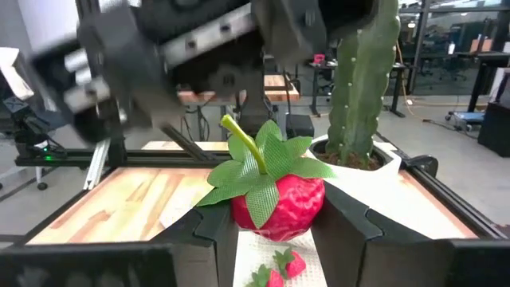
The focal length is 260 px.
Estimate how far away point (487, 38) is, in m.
3.138
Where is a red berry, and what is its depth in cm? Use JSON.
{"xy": [301, 191], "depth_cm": 8.1}
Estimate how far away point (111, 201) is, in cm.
52.1
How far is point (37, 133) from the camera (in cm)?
66.9
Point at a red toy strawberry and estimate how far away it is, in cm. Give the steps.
Location: (269, 178)
Edges: (227, 162), (323, 202)
Span in the image = √((323 - 227)² + (202 - 162)²) = 104 px
Real span ≈ 3.6 cm
Depth = focal length · real span / span in the image = 260 · 3.6 / 104 = 9.0 cm
